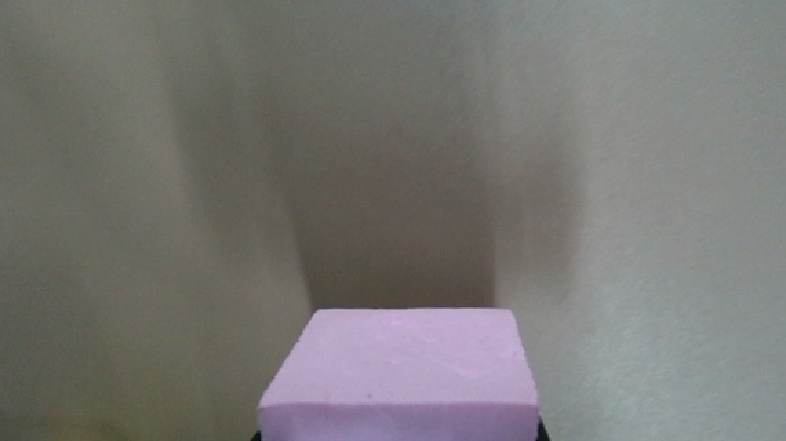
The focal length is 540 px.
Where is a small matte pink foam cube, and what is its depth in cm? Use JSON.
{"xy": [400, 414], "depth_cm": 11.5}
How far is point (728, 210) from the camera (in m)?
0.182
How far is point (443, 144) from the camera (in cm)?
19.2
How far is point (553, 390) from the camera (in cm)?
20.4
